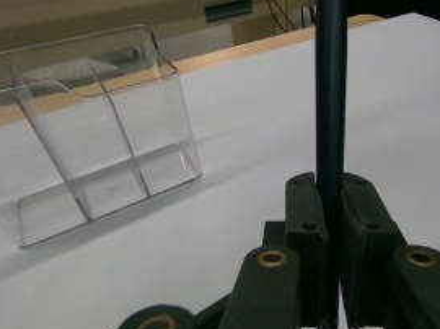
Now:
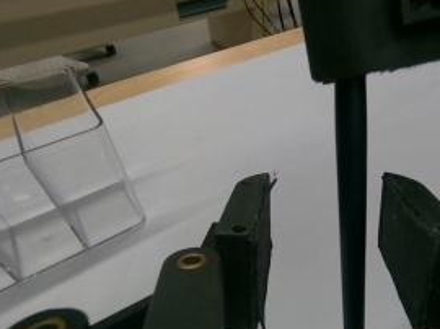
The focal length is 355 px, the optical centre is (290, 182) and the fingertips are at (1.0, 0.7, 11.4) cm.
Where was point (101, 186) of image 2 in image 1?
[164, 144]
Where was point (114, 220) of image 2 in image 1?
[173, 174]
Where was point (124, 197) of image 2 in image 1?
[181, 156]
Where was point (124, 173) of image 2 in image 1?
[190, 132]
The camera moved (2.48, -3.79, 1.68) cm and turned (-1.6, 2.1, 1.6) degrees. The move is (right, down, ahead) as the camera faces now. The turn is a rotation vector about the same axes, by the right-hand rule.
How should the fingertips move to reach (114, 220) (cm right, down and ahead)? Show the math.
Match in image 1: (173, 174)
Lens distortion: small
Without the rotation = (173, 174) rotated by (1.6, -2.1, -1.6) degrees = (158, 167)
Shift in y = 167 - 220 = -53 px
Pixels from centre = 167 - 182 = -15 px
Depth = (focal length × move down - pixels from centre × move ahead) / shift = (355 × (-3.79) - (-15) × 1.68) / (-53) = (-1345.45 - (-25.2)) / (-53) = -1320.25 / (-53) = 24.9 cm
Right of the camera = (x - centre x) × depth / focal length = (114 - 290) × 24.9 / 355 = -12.3 cm
Down from the camera = (y - centre y) × depth / focal length = (220 - 182) × 24.9 / 355 = 2.7 cm
Offset = (right, down, depth) - fingertips = (-12.3, 2.7, 24.9) - (1.0, 0.7, 11.4) = (-13.3, 2.0, 13.5) cm
Between the fingers? no
